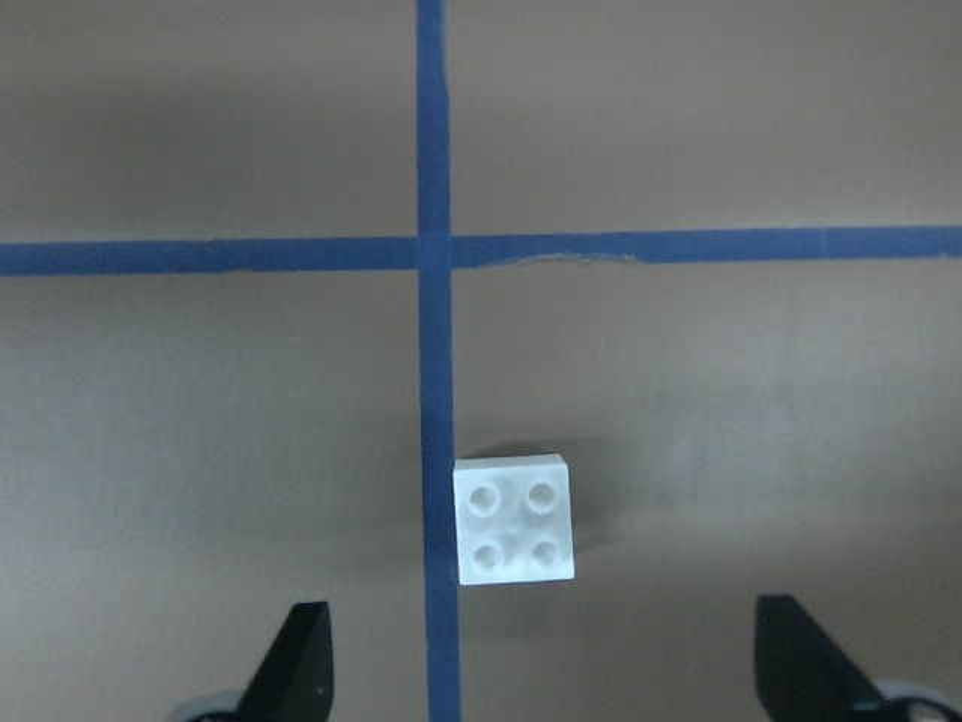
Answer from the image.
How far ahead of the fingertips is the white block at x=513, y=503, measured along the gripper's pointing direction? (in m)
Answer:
0.037m
